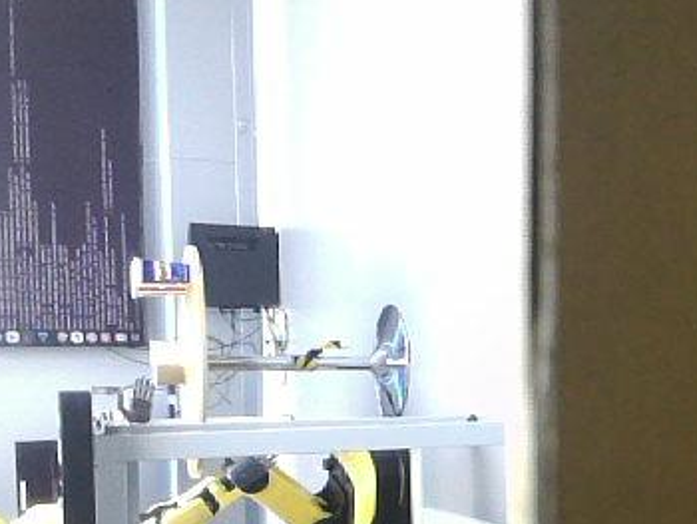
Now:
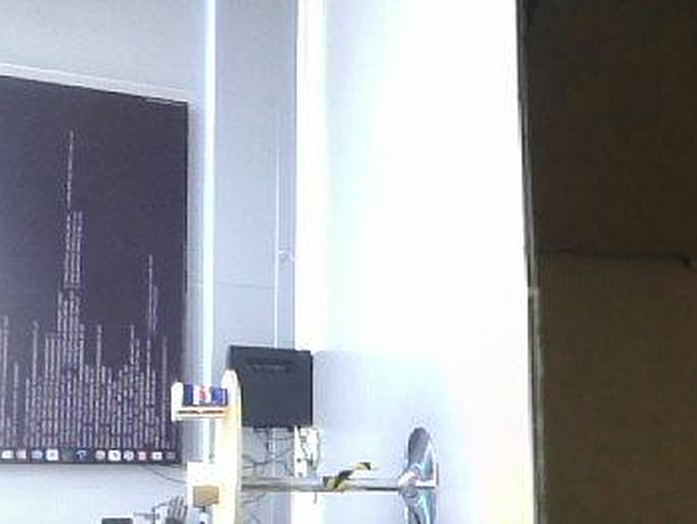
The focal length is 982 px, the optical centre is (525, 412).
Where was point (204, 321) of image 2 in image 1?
[162, 198]
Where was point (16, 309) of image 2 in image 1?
out of view
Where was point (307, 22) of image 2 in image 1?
out of view
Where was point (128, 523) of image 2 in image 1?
[86, 396]
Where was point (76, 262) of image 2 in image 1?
[25, 134]
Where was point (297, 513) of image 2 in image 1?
[268, 393]
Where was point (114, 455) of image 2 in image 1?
[76, 337]
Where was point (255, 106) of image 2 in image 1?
out of view
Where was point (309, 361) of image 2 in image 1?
[274, 239]
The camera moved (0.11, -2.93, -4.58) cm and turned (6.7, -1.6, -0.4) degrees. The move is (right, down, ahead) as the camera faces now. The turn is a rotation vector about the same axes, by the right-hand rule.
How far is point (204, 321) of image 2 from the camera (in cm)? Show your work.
In image 1: (162, 198)
Lens distortion: small
With the camera's turn undone = (162, 198) rotated by (-6.7, 1.6, 0.4) degrees = (200, 315)
Shift in y = 315 - 321 = -6 px, too small to triangulate
Depth ≈ 568.9 cm
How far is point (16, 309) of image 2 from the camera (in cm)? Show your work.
In image 1: out of view, so can't triangulate
Depth ≈ 531.0 cm
